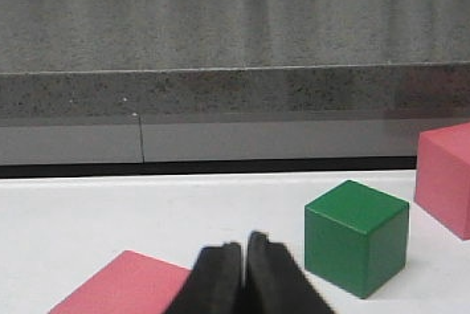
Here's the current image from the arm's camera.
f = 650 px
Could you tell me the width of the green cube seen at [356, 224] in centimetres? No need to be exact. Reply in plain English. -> Maybe 7 cm.
